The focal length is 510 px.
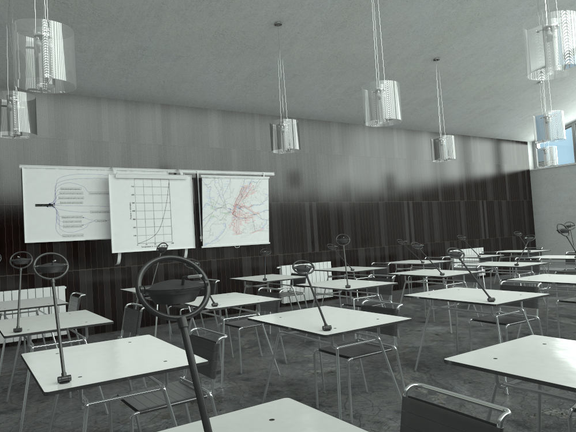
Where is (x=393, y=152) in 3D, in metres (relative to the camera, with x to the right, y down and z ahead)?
(2.11, -1.27, 10.26)

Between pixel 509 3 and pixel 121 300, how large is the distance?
22.2 ft

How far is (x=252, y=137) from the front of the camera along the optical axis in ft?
27.8

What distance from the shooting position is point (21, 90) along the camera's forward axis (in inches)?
261

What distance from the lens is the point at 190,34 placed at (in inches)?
249

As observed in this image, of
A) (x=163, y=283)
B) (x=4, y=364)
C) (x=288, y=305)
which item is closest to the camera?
(x=163, y=283)

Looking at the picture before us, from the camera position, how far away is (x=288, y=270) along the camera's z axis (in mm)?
8577

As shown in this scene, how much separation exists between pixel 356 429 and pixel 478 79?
8.77 metres

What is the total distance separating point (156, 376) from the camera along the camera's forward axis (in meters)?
4.64

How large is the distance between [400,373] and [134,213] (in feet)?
15.4

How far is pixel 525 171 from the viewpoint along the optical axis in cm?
1281

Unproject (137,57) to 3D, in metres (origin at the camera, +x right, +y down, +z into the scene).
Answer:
(-1.91, -2.01, 6.51)

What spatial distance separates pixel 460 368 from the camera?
4388 mm

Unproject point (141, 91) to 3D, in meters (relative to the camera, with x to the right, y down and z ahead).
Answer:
(-2.06, -1.76, 7.25)

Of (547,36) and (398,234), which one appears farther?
(398,234)

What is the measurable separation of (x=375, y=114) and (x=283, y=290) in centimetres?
187

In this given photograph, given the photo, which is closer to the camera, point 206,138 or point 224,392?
point 224,392

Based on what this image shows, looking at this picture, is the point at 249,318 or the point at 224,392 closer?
the point at 249,318

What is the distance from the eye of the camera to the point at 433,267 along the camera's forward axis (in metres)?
8.42

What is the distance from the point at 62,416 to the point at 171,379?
1.01 metres

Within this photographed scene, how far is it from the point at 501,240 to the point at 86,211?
9.31 metres

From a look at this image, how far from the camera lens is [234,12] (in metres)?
6.11

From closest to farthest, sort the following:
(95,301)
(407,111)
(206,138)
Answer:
(95,301), (206,138), (407,111)
